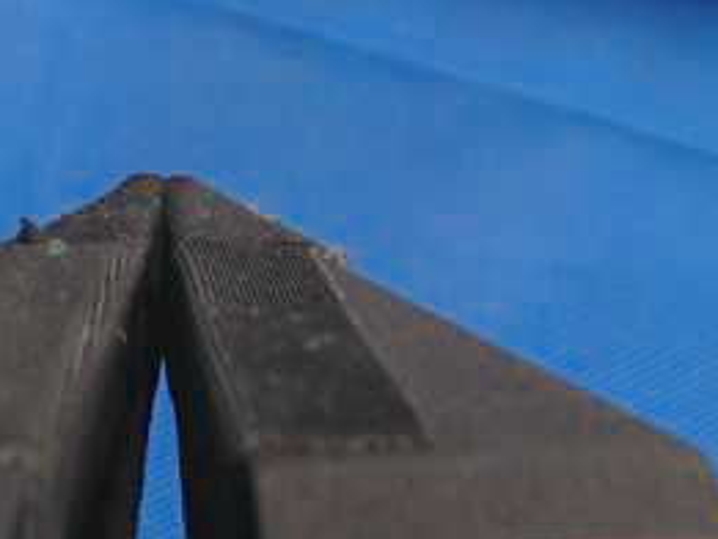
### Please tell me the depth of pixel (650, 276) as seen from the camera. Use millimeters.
Approx. 280 millimeters

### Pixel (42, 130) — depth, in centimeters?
Approx. 27.7 centimeters

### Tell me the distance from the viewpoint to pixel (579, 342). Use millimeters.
Approx. 270 millimeters

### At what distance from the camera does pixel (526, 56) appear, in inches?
Approx. 12.0 inches

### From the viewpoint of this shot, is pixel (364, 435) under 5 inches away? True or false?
True

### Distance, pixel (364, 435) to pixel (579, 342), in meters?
Approx. 0.191 meters

